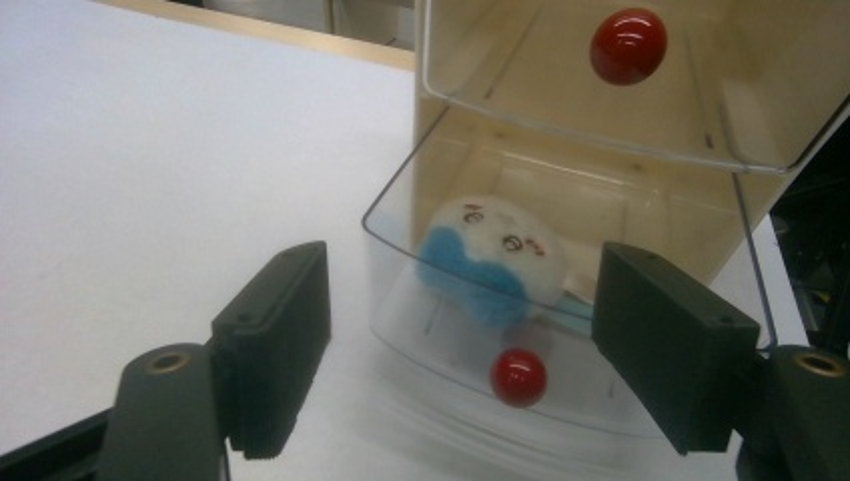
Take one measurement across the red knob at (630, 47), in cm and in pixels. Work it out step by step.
Actual span ≈ 1.7 cm
Edges: (590, 47), (666, 47)
Span in pixels = 666 − 590 = 76 px
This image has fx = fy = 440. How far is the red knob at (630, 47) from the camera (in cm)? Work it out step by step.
Distance = focal length × actual span ÷ span in pixels = 440 × 1.7 ÷ 76 = 9.8 cm
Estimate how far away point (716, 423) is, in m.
0.068
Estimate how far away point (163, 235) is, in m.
0.245
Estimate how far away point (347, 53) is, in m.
0.477
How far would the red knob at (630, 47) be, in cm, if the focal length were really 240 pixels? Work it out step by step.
Distance = focal length × actual span ÷ span in pixels = 240 × 1.7 ÷ 76 = 5.4 cm
